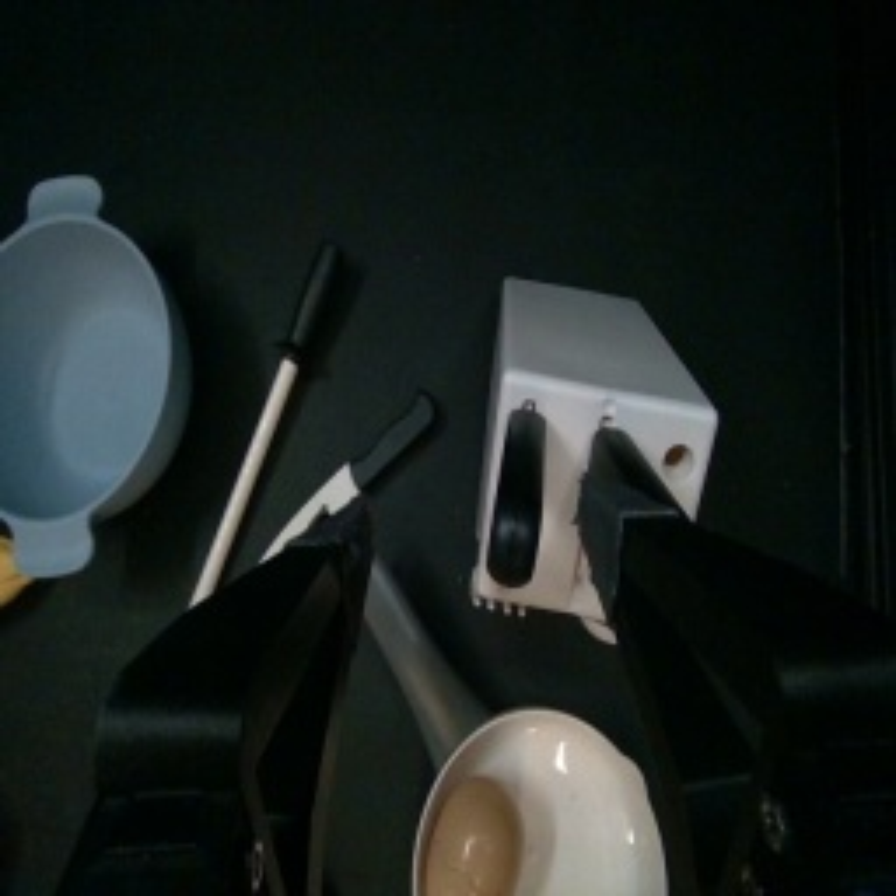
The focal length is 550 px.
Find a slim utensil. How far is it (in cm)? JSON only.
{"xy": [264, 425], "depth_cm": 31.0}
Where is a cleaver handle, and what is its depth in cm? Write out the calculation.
Location: (519, 495)
Endpoints: (499, 494), (540, 499)
Span in the image = √((540 − 499)² + (499 − 494)²) = 41 px
True span ≈ 1.1 cm
Distance from the camera = focal length × true span ÷ span in the image = 550 × 1.1 ÷ 41 = 14.8 cm
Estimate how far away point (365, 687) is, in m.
0.298
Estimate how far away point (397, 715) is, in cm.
29.5
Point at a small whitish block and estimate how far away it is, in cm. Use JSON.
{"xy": [614, 414], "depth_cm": 17.6}
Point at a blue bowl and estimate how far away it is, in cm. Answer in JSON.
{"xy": [78, 351], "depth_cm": 32.6}
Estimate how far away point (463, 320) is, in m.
0.323
